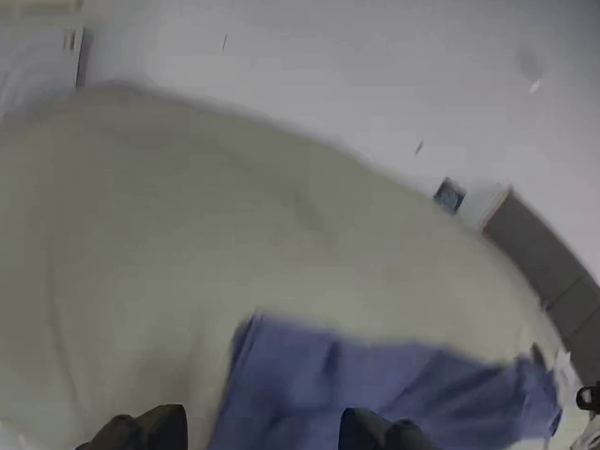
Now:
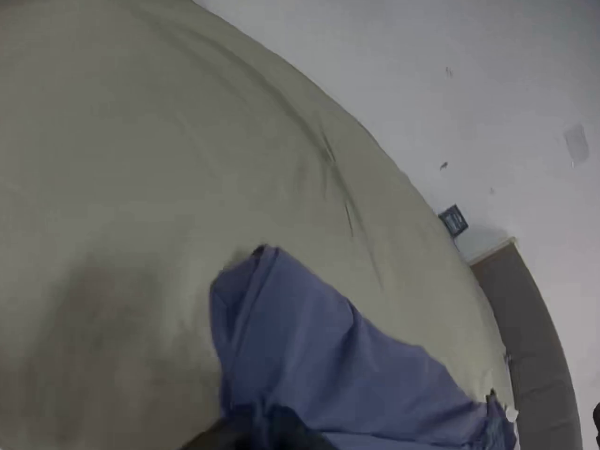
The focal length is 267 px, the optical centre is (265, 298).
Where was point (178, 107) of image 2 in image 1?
[172, 213]
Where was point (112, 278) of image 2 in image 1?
[171, 355]
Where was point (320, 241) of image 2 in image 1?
[311, 279]
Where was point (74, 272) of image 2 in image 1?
[146, 358]
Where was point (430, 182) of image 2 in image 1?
[414, 169]
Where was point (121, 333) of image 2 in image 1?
[187, 386]
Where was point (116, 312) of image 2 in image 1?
[180, 374]
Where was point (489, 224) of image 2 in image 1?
[484, 184]
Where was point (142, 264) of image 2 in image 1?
[187, 341]
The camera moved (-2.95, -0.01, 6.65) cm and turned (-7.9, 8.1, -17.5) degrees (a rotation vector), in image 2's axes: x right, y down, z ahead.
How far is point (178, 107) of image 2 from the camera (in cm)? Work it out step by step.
Match in image 1: (172, 213)
Lens distortion: too large to triangulate
Estimated depth ~ 19.8 cm
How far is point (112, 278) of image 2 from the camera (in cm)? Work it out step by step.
Match in image 1: (171, 355)
Lens distortion: too large to triangulate
Estimated depth ~ 11.5 cm
